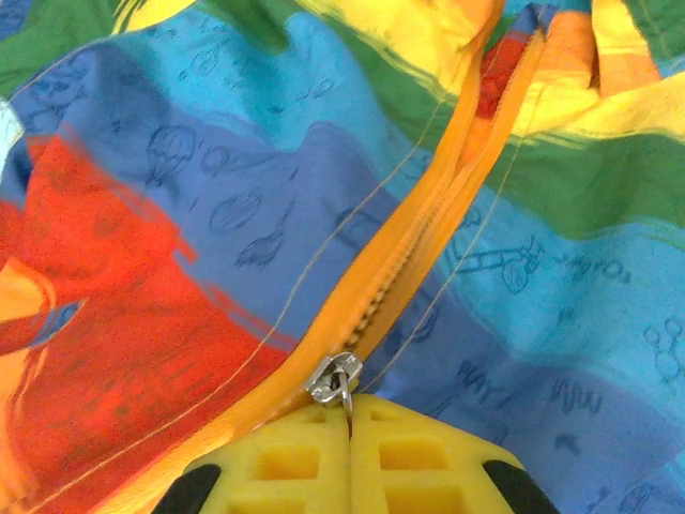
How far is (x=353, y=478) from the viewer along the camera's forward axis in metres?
0.060

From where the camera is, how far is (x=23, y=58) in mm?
182

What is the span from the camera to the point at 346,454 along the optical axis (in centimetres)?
6.5

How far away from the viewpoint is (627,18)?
0.638 ft

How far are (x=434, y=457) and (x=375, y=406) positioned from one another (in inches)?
0.63

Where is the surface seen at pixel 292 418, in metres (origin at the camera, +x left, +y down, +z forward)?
(0.010, 0.030, 0.078)

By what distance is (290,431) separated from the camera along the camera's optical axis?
0.239ft

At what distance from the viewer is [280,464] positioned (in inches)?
2.81

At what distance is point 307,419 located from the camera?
0.255 ft

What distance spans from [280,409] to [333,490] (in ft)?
0.129

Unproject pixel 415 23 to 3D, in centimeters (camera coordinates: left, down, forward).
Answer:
(-3.2, -10.5, 18.7)

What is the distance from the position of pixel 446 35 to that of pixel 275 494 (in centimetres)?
19.3

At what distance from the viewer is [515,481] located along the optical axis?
0.190 feet

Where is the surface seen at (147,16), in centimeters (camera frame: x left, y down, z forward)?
(9.6, -11.6, 20.0)

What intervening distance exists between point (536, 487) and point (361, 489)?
2.4 centimetres

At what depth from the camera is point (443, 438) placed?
7.0cm

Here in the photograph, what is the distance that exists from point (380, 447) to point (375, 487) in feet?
0.037
